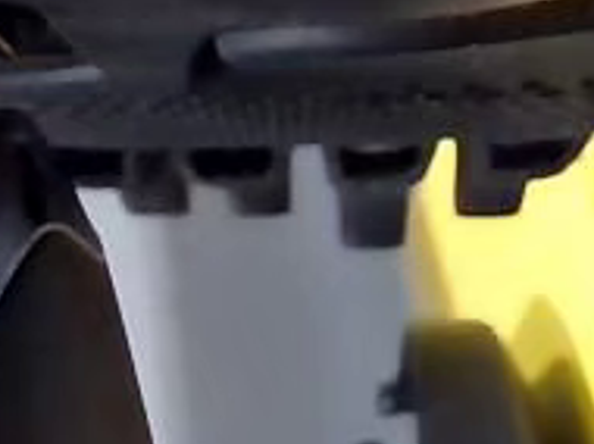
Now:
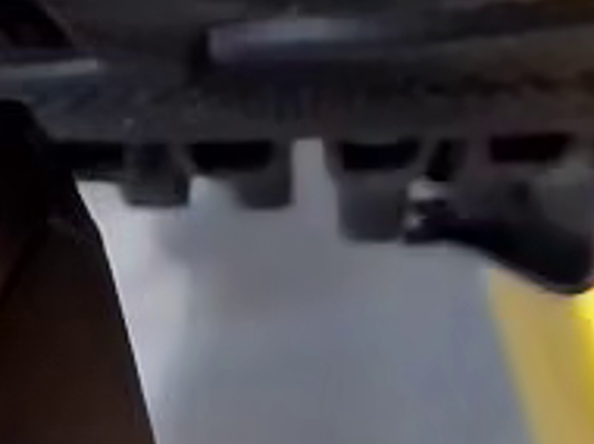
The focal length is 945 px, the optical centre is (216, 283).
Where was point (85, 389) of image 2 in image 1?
on the gripper
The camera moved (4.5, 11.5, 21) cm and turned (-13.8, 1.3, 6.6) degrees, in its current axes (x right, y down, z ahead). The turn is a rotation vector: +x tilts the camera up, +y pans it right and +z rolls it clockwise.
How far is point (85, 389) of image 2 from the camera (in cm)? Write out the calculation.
Match in image 1: it moves with the camera, so can't triangulate
Estimated depth ≈ 7.3 cm
